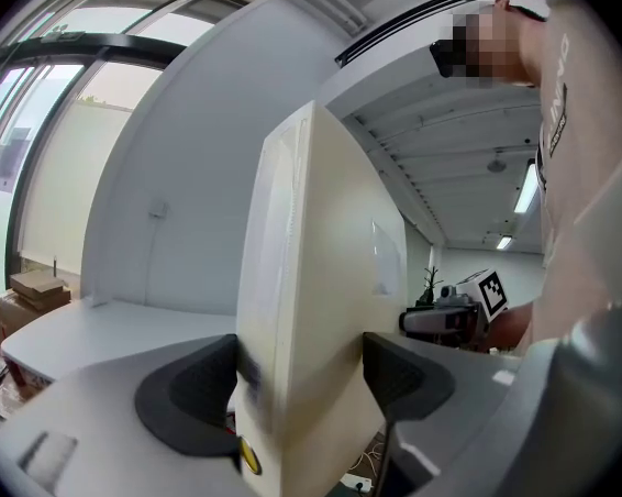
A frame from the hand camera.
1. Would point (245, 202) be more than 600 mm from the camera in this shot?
Yes.
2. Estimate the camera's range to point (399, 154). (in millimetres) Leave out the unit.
1842
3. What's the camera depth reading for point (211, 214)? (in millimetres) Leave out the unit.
828
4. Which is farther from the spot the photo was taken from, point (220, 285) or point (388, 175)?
point (388, 175)
